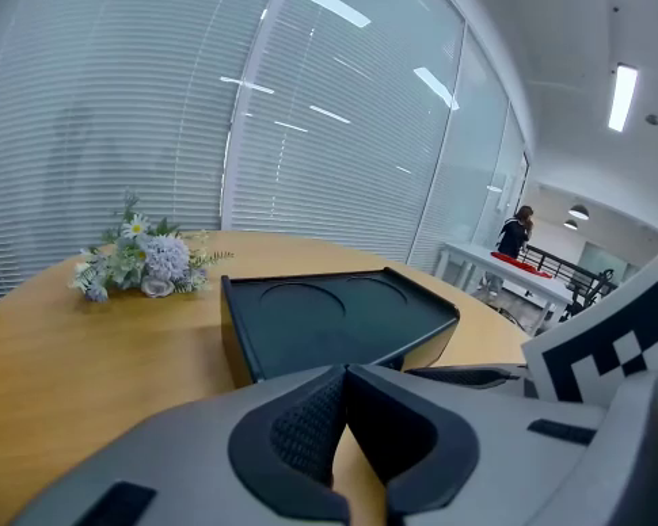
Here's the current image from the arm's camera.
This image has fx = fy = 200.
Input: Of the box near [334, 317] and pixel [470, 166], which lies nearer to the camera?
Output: The box near [334, 317]
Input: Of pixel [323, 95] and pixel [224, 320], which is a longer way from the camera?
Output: Pixel [323, 95]
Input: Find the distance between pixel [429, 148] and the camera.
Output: 100.6 centimetres
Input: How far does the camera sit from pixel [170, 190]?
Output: 52.1 centimetres
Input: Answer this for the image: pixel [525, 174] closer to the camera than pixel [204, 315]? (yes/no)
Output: No
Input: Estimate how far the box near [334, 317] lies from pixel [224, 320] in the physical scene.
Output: 9.9 centimetres
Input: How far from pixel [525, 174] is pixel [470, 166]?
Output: 260.8 centimetres
